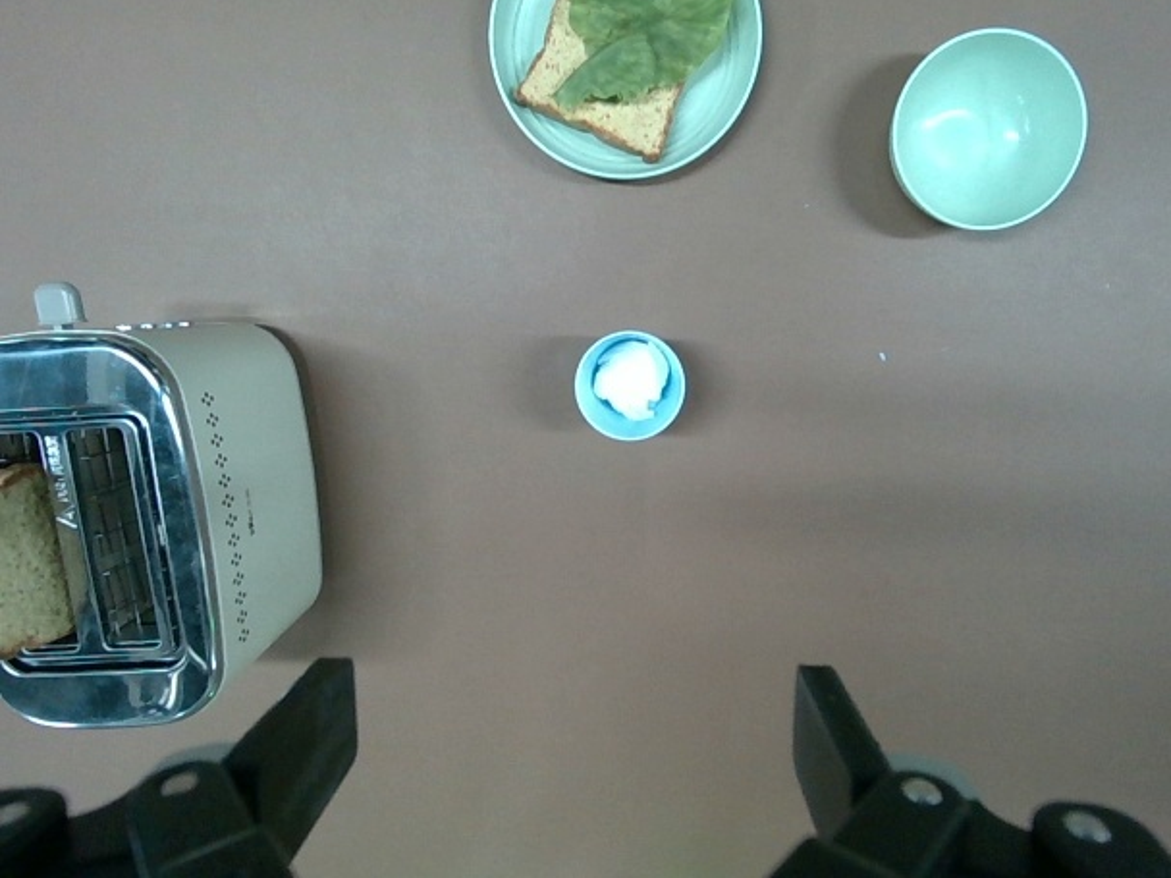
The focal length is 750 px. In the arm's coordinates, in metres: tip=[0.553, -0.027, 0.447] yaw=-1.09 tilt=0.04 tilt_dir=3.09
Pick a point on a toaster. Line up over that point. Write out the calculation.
Toaster: pixel (164, 429)
Where the gripper would land: (622, 439)
Error right in the image ≈ -0.264 m
Error up in the image ≈ 0.030 m
Image right, in the arm's axes = (cos(yaw), sin(yaw)) = (cos(-1.09), sin(-1.09)) = (0.462, -0.887)
Image up, in the arm's axes = (-sin(yaw), cos(yaw)) = (0.887, 0.462)
Move = error right × image right + error up × image up = -0.264 × (0.462, -0.887) + 0.030 × (0.887, 0.462) = (-0.095, 0.248) m
Target = tip + move = (0.553, -0.027) + (-0.095, 0.248) = (0.458, 0.221) m
Distance to move = √((-0.095)² + 0.248²) = 0.266 m
Lined up before moving (within 0.02 m)? 0.266 ≥ 0.02, so no
